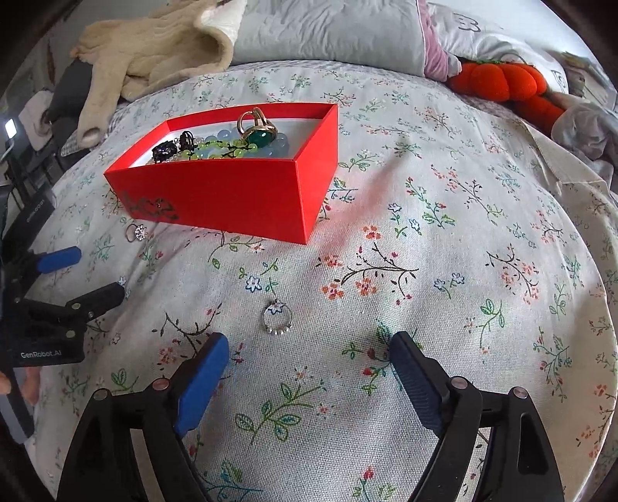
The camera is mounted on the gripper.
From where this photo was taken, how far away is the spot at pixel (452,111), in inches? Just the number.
10.9
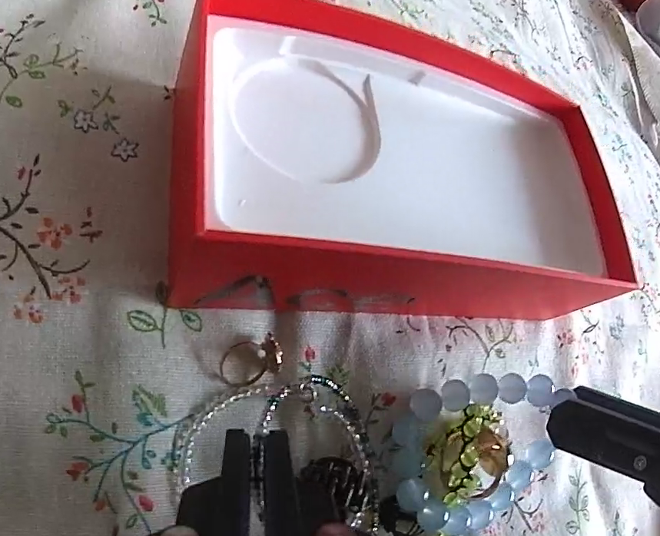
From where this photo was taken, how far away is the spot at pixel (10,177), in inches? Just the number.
4.9
